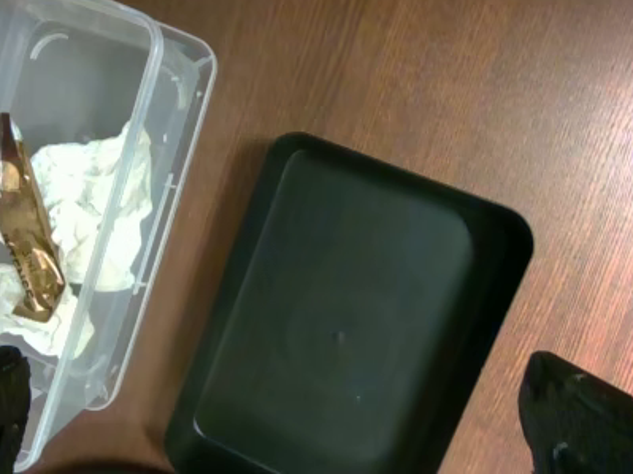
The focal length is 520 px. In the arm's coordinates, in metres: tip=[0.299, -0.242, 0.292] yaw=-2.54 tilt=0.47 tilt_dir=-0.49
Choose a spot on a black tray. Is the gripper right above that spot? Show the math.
Black tray: at (376, 265)
Spot straight below the gripper: (365, 229)
Offset right in the picture ≈ 0.008 m
Offset up in the picture ≈ -0.026 m
Picture right, in the arm's axes = (cos(yaw), sin(yaw)) = (cos(-2.54), sin(-2.54)) = (-0.824, -0.566)
Picture up, in the arm's axes = (-sin(yaw), cos(yaw)) = (0.566, -0.824)
Move = offset right * picture right + offset up * picture up = 0.008 * (-0.824, -0.566) + (-0.026) * (0.566, -0.824) = (-0.021, 0.017) m
Target = tip + move = (0.299, -0.242) + (-0.021, 0.017) = (0.278, -0.225) m
Length of the move = sqrt((-0.021)^2 + 0.017^2) = 0.027 m
Lined up (within 0.02 m)? 0.027 >= 0.02, so no
